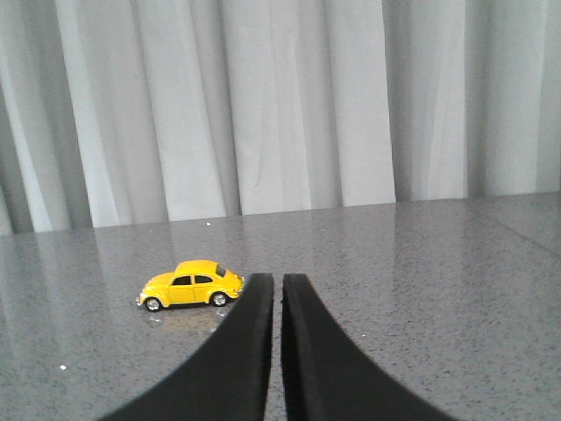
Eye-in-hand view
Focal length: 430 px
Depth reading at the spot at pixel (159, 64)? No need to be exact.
70 centimetres

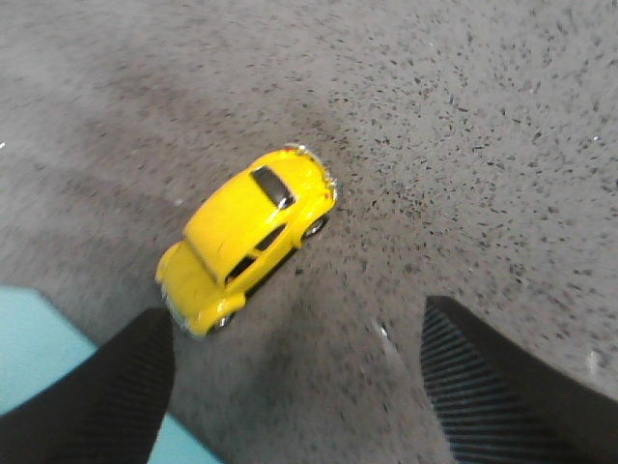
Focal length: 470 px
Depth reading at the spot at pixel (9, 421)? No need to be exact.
7 centimetres

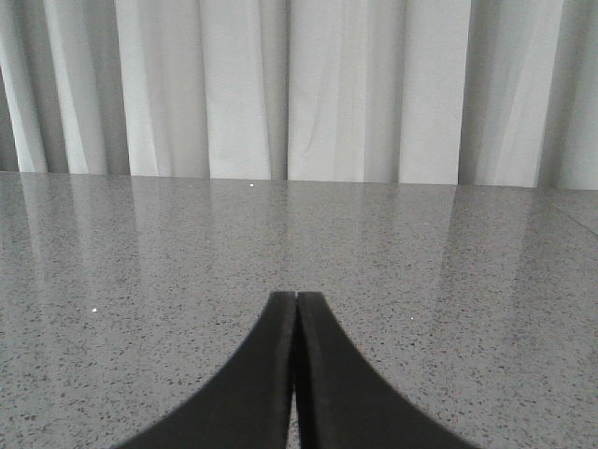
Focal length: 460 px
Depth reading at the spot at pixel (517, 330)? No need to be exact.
36 centimetres

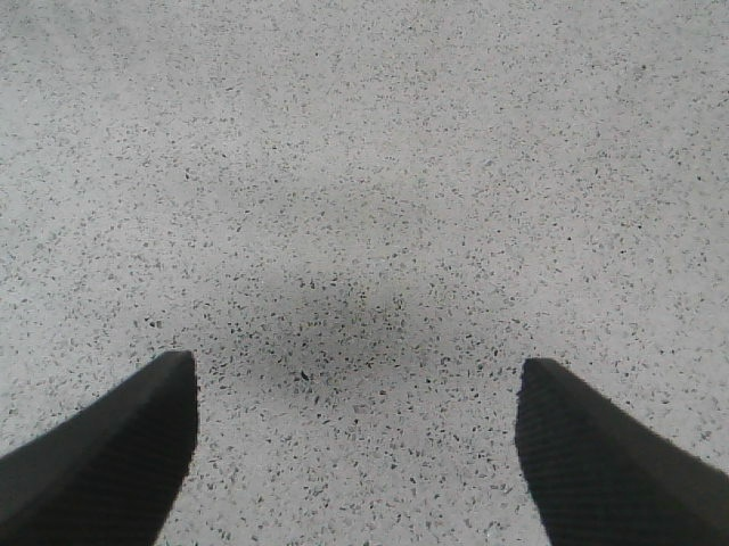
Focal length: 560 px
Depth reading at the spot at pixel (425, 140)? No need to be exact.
35 centimetres

